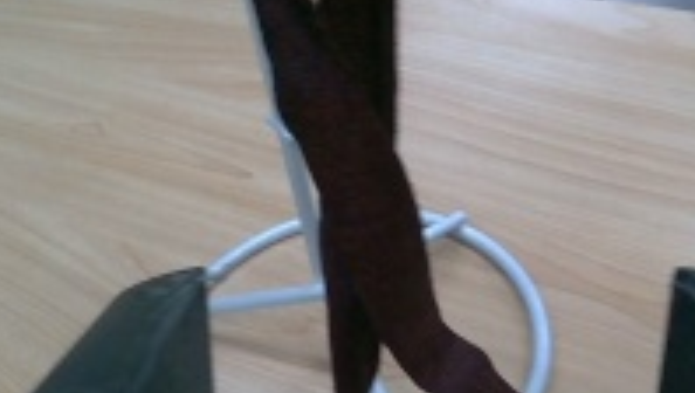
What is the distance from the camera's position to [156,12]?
471mm

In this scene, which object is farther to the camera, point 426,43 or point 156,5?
point 156,5

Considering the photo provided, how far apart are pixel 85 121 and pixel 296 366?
8.00 inches

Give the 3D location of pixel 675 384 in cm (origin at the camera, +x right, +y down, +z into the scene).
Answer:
(4.1, 2.3, 9.2)

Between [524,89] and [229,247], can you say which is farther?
[524,89]

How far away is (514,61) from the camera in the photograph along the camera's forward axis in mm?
368

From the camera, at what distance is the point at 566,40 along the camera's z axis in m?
0.374

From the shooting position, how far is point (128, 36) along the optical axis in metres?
0.454

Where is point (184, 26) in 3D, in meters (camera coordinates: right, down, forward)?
(-0.092, -0.096, 0.451)

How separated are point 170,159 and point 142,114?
0.151 feet

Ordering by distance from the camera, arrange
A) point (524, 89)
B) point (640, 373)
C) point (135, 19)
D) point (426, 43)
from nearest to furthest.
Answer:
point (640, 373)
point (524, 89)
point (426, 43)
point (135, 19)

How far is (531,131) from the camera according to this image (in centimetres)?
32.6

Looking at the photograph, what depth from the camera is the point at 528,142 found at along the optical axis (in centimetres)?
32.1

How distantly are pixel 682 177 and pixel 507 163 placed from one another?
6.8 centimetres

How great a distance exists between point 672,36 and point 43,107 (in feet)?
1.037

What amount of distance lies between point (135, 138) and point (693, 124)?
25.1 cm

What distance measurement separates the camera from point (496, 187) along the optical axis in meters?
0.304

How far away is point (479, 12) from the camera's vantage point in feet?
1.335

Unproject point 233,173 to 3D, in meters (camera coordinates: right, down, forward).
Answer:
(-0.050, -0.009, 0.340)

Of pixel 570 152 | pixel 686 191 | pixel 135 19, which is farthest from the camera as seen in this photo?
pixel 135 19

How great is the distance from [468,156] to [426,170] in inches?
0.74

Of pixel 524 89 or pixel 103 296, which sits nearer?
pixel 103 296

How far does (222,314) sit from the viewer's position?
27.7 centimetres
